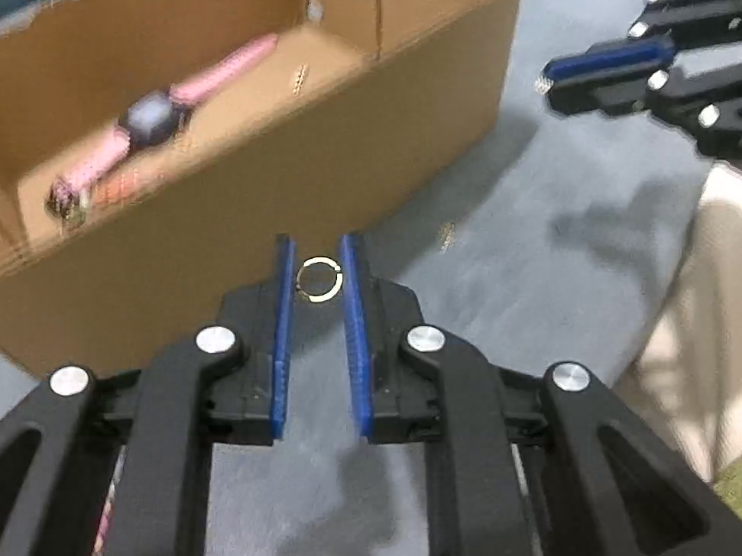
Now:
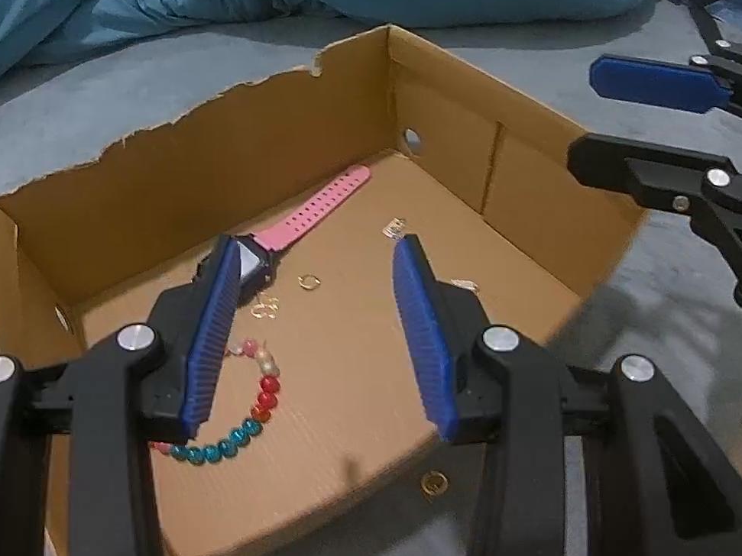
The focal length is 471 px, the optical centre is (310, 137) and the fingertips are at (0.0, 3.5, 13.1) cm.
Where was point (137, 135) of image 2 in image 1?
[64, 2]
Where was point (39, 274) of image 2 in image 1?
out of view
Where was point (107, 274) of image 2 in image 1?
[41, 142]
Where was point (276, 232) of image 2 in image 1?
[191, 89]
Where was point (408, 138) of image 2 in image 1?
[311, 10]
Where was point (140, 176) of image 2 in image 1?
[69, 42]
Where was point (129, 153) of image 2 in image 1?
[57, 20]
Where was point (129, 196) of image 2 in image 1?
[58, 59]
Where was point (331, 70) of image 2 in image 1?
out of view
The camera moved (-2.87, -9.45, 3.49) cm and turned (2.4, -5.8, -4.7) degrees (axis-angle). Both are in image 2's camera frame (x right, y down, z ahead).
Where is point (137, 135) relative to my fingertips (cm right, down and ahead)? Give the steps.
Same point in image 1: (64, 2)
Lens distortion: too large to triangulate
Depth ~ 26.3 cm
Right of the camera ~ -10.1 cm
Down from the camera ~ -0.1 cm
From the fingertips = (right, down, depth) - fingertips = (-10.1, -0.1, 26.3) - (0.0, 3.5, 13.1) = (-10.1, -3.6, 13.2) cm
If I closed now, would that point be between the fingertips? no
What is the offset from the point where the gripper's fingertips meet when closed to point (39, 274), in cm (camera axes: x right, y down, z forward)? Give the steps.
Same point in image 1: out of view, so can't triangulate
Depth ~ 25.8 cm
Right of the camera ~ -17.5 cm
Down from the camera ~ 8.8 cm
From the fingertips = (right, down, depth) - fingertips = (-17.5, 8.8, 25.8) - (0.0, 3.5, 13.1) = (-17.5, 5.3, 12.7) cm
If I closed now, would that point be between the fingertips? no
